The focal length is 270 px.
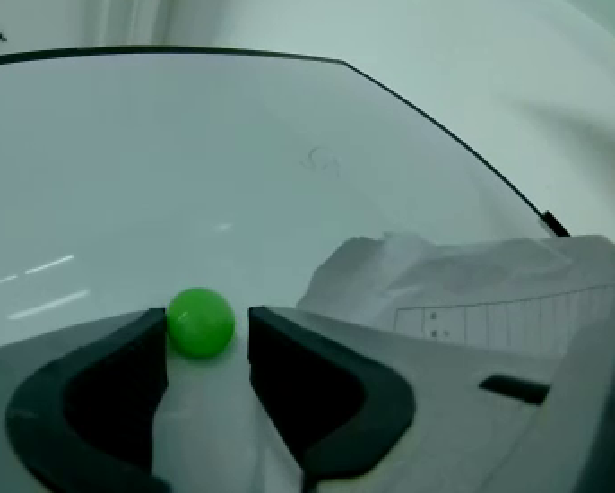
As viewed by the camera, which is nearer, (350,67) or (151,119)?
(151,119)

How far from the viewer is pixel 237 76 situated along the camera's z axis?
301mm

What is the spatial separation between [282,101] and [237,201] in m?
0.197

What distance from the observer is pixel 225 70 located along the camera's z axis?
0.971 feet

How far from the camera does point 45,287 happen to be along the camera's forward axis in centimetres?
8.6

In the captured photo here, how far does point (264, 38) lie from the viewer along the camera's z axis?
1208mm

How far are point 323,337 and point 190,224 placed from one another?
0.100m

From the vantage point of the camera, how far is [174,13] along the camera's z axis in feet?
4.643

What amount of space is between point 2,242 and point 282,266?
0.503 ft

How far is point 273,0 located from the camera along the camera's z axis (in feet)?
3.573

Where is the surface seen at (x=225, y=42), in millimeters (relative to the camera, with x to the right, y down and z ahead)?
(-435, -1270, 1328)

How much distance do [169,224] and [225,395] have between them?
0.091 meters

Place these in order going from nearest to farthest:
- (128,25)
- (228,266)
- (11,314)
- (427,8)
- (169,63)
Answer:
(11,314) → (228,266) → (169,63) → (427,8) → (128,25)

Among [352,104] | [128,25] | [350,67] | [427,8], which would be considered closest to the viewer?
[352,104]

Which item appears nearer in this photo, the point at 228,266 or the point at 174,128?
the point at 228,266

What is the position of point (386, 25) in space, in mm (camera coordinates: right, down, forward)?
(397, -861, 931)

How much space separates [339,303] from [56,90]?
279 mm

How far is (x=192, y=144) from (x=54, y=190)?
0.109 meters

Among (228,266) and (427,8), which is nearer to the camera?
(228,266)

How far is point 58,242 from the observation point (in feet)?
0.318

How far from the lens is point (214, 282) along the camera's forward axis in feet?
0.441

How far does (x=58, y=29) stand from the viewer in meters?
0.922

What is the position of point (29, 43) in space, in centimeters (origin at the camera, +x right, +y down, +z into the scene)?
(-182.0, -134.7, 83.5)
